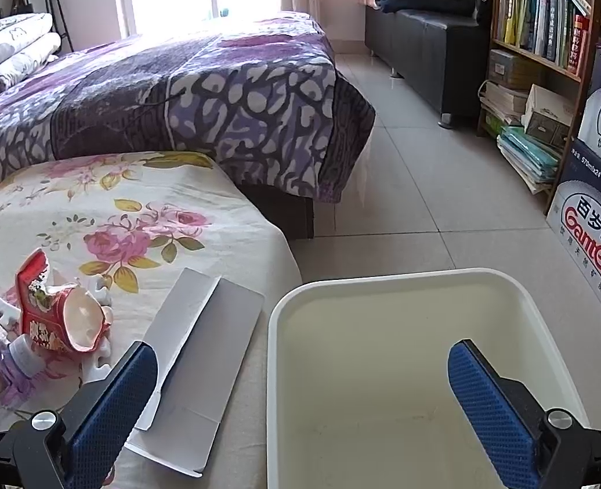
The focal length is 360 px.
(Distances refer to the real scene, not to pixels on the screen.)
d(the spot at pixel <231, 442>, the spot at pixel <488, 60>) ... 1258 mm
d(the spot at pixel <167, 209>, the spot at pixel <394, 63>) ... 1614 mm
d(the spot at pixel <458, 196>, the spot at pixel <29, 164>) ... 1014 mm
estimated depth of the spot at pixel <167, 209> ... 398 mm
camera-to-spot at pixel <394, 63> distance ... 1600 mm
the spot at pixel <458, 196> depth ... 858 mm
